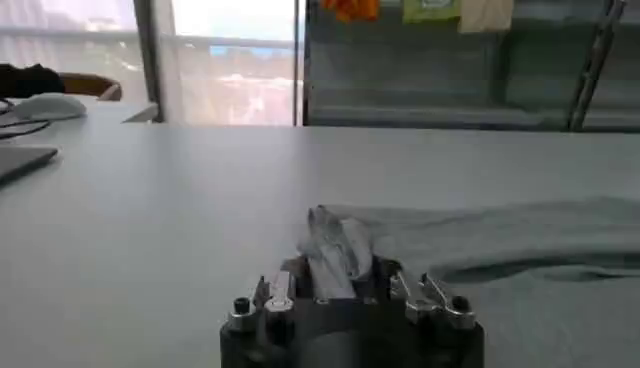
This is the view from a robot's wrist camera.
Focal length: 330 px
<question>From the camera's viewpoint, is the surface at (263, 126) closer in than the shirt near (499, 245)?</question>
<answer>no</answer>
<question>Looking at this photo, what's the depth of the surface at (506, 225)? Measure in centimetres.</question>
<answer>27.3cm</answer>
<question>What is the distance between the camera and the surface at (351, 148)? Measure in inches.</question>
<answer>19.1in</answer>
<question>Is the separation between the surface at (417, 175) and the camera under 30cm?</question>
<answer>no</answer>
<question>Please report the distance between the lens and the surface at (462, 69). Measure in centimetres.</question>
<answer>151.6cm</answer>
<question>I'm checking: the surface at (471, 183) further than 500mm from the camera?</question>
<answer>no</answer>
